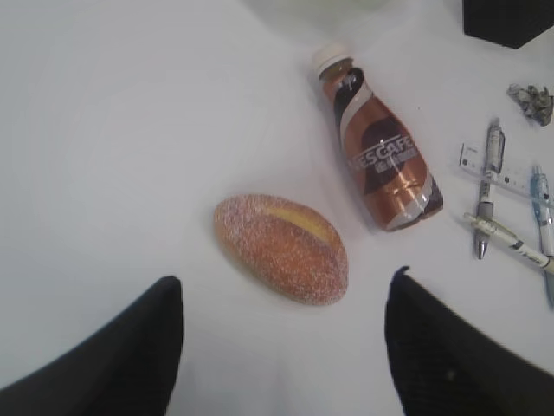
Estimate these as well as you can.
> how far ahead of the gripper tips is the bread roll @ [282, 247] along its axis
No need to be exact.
about 15 cm
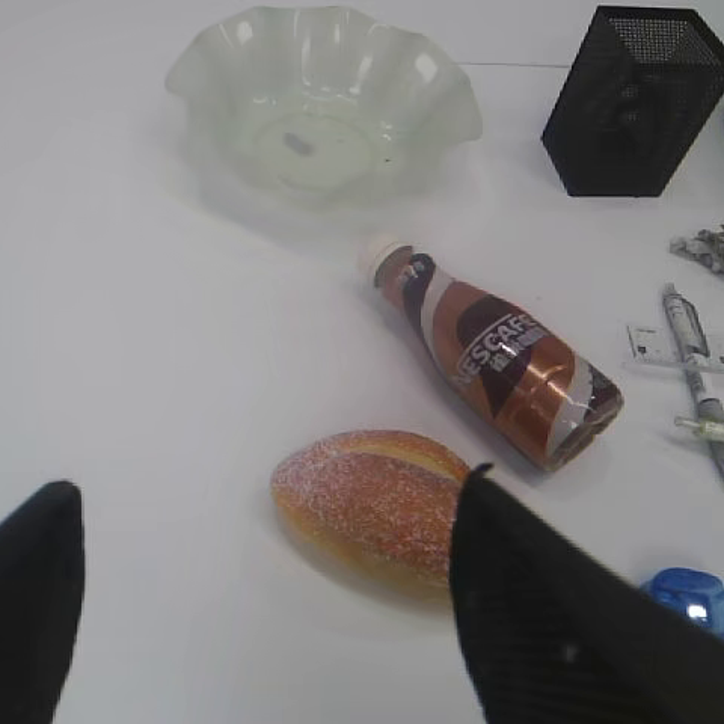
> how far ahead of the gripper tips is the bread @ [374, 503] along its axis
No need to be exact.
about 17 cm
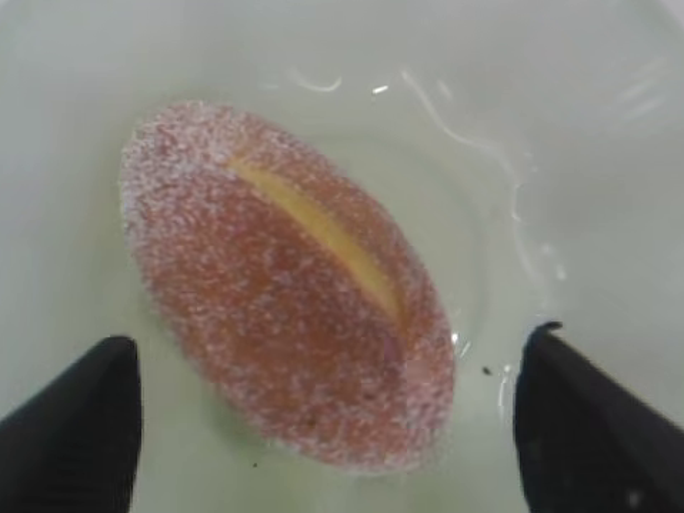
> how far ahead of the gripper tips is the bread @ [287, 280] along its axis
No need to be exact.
about 5 cm
